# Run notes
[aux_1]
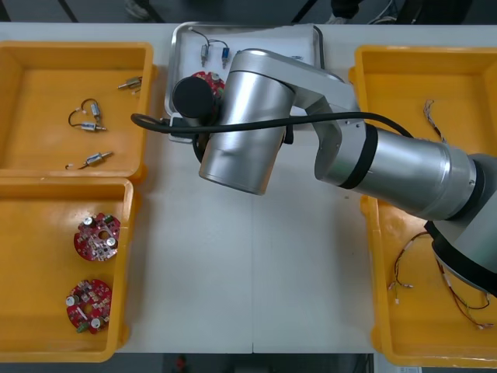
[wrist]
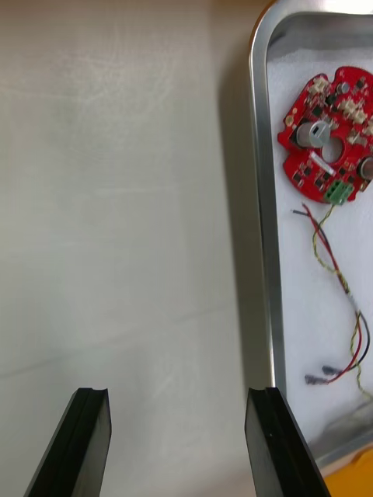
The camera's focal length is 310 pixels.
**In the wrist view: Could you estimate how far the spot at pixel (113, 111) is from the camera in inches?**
6.8 inches.

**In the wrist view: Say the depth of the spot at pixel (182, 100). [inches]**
7.3 inches.

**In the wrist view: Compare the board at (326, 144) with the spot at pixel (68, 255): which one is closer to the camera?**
The spot at pixel (68, 255).

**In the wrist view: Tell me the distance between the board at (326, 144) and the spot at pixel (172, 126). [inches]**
4.5 inches.

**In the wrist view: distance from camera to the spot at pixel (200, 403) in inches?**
9.4 inches.

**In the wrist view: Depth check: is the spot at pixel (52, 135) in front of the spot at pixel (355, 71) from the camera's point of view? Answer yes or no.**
Yes.

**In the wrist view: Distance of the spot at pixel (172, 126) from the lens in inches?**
7.3 inches.

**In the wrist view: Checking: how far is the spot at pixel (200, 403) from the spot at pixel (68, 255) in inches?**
6.1 inches.

